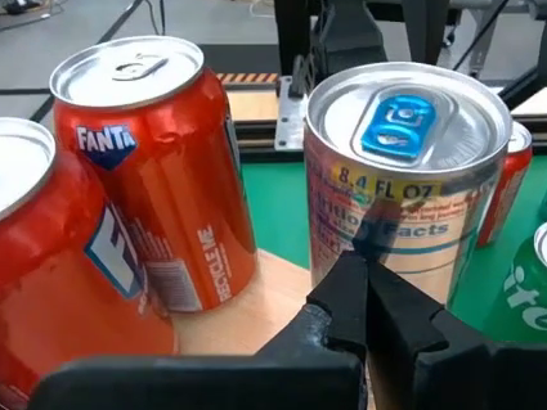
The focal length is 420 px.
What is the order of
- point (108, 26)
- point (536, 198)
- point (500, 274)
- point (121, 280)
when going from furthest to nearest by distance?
point (108, 26)
point (536, 198)
point (500, 274)
point (121, 280)

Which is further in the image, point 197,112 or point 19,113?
point 19,113

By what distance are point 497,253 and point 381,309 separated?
38.4cm

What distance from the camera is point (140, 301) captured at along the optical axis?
0.522 ft

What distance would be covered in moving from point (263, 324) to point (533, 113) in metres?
0.553

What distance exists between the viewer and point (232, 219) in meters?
0.190

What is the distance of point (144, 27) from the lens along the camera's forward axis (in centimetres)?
311.0

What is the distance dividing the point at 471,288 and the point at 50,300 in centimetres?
35.9

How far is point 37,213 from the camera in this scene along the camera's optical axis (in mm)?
118

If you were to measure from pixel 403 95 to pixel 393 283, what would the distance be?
5.4 centimetres

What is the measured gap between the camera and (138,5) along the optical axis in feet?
11.092

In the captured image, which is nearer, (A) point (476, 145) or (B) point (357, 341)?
(B) point (357, 341)

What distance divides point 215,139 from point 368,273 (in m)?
0.092

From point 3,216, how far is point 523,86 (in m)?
0.499

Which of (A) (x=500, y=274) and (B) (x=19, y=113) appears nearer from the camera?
(A) (x=500, y=274)

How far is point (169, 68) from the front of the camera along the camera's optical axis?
0.159 m

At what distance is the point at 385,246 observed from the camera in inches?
4.21

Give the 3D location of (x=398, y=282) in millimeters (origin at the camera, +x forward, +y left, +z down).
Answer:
(85, -26, 16)

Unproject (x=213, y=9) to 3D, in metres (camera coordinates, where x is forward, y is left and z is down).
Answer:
(3.275, 0.456, -1.508)

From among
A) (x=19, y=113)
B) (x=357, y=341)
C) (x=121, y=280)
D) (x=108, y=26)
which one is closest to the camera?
(x=357, y=341)

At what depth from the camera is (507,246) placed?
1.334ft

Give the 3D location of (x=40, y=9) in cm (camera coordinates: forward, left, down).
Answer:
(352.8, 184.0, -156.0)

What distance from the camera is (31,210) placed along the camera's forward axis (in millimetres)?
117
